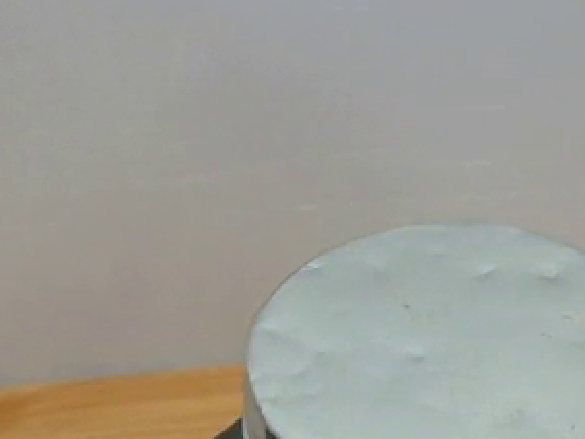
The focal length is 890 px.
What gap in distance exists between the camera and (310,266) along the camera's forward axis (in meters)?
0.133

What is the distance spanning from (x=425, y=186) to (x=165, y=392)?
157 mm

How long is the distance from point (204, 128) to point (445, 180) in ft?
0.350

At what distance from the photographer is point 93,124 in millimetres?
385

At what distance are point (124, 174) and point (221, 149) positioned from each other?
0.041 metres

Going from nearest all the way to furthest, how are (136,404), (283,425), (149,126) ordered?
(283,425) → (149,126) → (136,404)

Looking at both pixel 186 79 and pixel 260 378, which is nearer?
pixel 260 378

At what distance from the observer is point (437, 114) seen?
38.7cm

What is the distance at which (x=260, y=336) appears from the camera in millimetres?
121

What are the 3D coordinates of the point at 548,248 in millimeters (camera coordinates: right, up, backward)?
(39, -4, -132)

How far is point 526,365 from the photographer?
11.1cm

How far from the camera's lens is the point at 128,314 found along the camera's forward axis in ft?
1.422

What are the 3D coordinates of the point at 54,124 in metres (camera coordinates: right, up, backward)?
(-0.091, 0.036, -0.385)

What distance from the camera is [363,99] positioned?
0.383 meters

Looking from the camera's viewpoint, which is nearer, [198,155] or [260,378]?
[260,378]

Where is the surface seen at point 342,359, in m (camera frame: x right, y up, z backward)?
(0.007, -0.018, -0.115)

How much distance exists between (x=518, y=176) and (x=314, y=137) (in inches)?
3.74

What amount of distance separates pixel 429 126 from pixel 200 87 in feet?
0.314

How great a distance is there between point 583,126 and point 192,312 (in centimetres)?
20.1

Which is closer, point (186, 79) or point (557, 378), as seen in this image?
point (557, 378)

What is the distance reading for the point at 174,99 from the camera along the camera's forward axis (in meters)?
0.380

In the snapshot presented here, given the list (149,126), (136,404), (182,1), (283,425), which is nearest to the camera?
(283,425)

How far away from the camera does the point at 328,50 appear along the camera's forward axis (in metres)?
0.372
